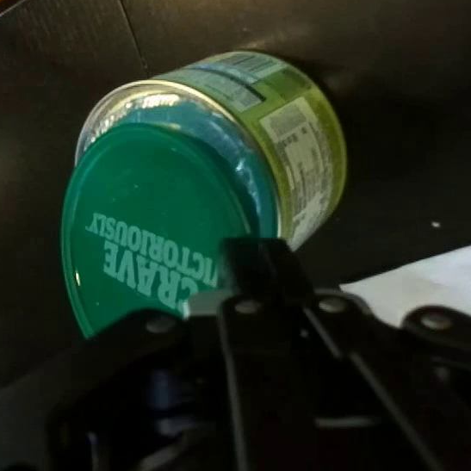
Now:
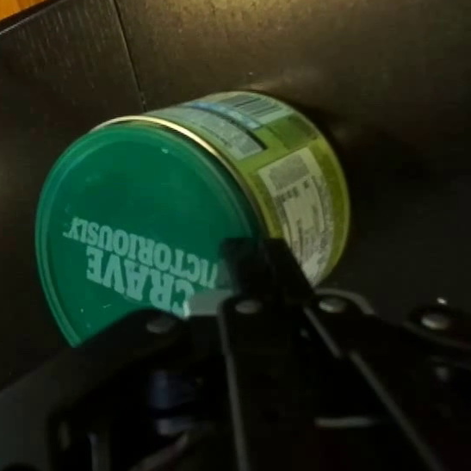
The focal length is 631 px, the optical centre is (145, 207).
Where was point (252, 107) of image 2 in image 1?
[249, 64]
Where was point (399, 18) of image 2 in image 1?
out of view
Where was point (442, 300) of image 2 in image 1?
[435, 223]
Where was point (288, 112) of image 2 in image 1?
[283, 66]
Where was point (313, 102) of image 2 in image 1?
[305, 56]
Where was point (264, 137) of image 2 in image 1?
[262, 90]
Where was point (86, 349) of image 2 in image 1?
on the gripper
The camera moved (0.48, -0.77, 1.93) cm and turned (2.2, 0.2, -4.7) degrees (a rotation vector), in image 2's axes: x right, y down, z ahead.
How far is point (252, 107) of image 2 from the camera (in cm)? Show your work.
Match in image 1: (249, 64)
Lens distortion: small
Corrected for the turn = (249, 64) rotated by (-2.2, -0.2, 4.7) degrees = (256, 98)
Shift in y = 98 - 107 = -9 px, too small to triangulate
Depth by eye: about 21.6 cm
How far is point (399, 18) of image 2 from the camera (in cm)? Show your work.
Match in image 1: out of view, so can't triangulate
Depth by eye: about 19.8 cm
